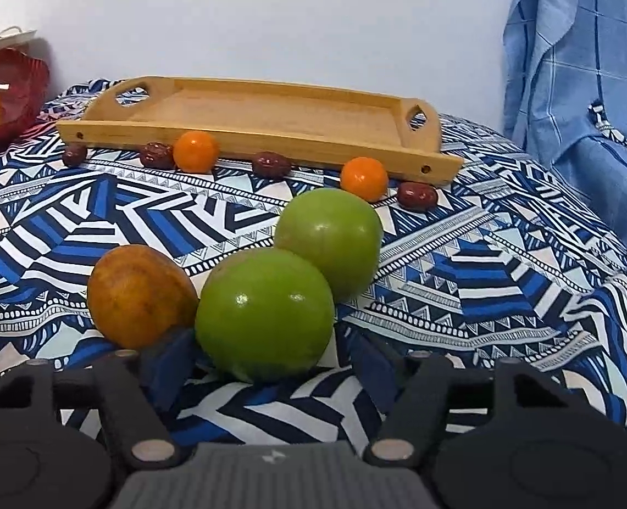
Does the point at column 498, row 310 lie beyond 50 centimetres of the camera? no
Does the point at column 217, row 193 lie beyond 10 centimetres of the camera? yes
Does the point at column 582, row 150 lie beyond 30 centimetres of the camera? yes
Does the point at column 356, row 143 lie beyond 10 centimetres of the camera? yes
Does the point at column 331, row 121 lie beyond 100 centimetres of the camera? no
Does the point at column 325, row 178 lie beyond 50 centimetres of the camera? no
